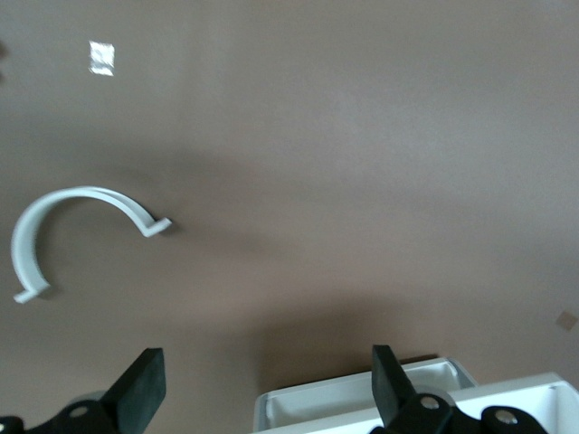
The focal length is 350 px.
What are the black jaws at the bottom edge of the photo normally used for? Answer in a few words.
Gripping and picking up objects

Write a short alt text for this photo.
A white curved strip lies on a plain brownish surface, with white trays and black gripper parts along the bottom edge.

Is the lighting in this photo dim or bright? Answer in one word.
Dim

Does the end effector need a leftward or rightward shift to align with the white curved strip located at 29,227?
Left

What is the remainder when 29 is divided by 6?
The remainder is 5, because 6 times 4 is 24 and 29 minus 24 is 5.

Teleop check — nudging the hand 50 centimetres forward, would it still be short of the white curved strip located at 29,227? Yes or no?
No

